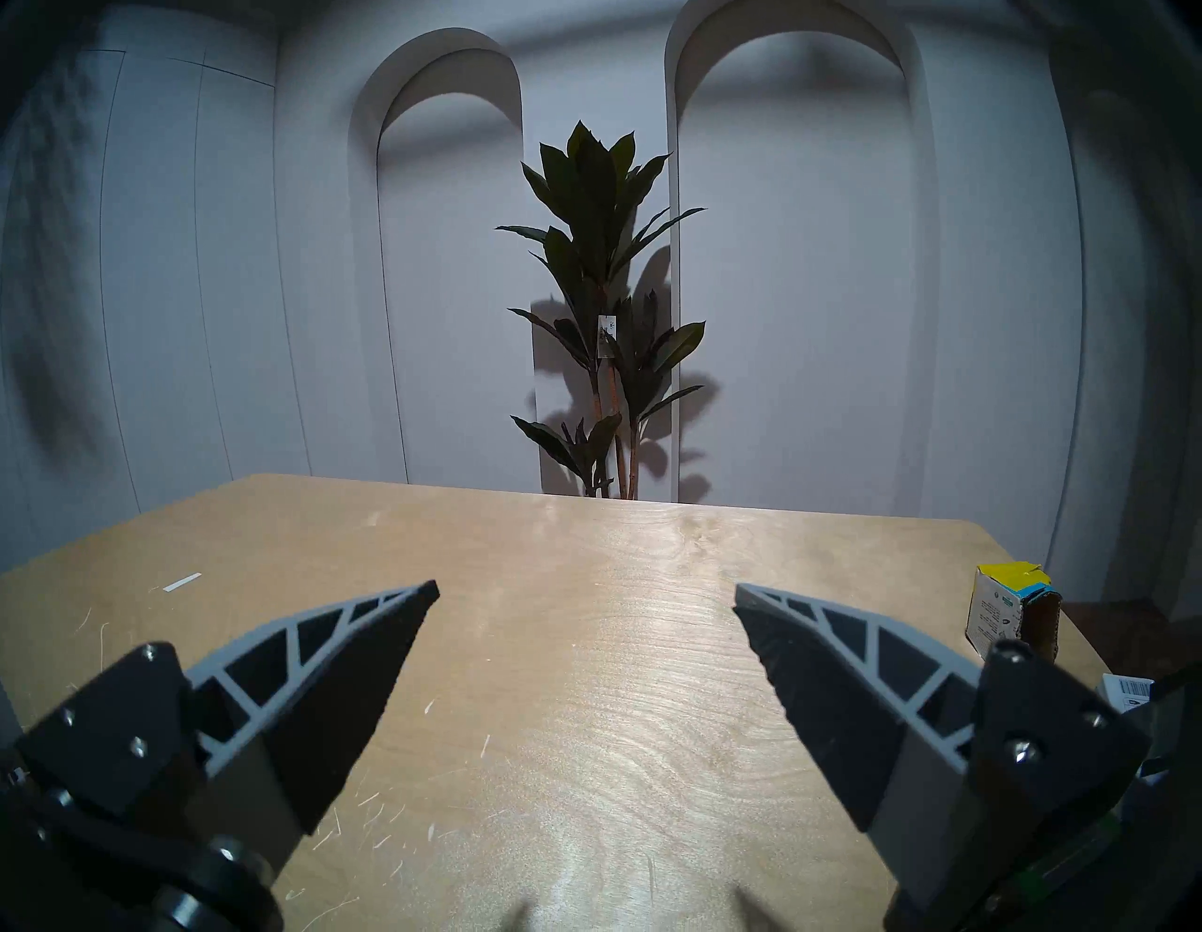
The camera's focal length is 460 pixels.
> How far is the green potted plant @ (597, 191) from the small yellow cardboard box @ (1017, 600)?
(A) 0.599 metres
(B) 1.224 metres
(B)
